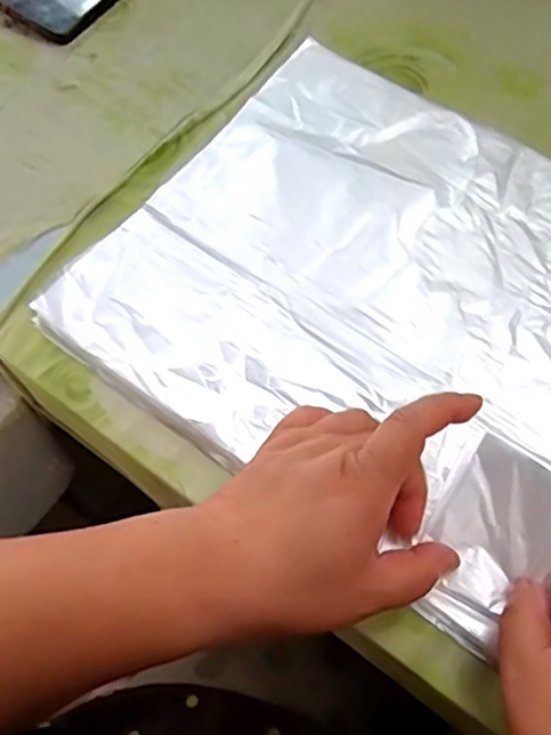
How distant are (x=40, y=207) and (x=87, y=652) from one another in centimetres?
32.5

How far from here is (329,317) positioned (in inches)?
16.63

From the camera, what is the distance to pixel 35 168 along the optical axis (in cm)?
50.2

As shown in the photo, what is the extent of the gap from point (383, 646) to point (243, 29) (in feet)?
1.599

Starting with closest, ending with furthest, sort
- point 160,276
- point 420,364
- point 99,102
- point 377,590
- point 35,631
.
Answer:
point 35,631, point 377,590, point 420,364, point 160,276, point 99,102

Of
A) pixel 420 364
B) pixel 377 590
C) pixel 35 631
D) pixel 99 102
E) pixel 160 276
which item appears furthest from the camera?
pixel 99 102

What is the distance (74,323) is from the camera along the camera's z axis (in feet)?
1.423

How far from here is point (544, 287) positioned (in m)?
0.419

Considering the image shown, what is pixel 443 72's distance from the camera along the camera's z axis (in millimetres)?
527

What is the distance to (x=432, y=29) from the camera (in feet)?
1.777

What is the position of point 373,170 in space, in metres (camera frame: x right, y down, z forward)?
(0.070, -0.138, 0.475)

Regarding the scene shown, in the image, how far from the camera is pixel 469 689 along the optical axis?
32.1 centimetres

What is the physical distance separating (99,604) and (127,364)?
16.9 centimetres

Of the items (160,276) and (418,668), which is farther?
(160,276)

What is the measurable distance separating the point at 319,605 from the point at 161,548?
74 mm

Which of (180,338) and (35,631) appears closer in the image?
(35,631)

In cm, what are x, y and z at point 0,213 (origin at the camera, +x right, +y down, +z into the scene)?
(-19.6, -10.9, 49.0)

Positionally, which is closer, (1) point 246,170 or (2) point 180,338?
(2) point 180,338

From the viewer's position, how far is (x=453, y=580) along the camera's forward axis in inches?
13.28

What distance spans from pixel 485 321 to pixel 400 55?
254 millimetres

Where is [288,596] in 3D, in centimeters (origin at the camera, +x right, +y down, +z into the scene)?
(0.6, 10.0, 28.8)

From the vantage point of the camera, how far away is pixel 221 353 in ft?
1.357

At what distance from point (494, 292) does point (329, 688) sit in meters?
0.277
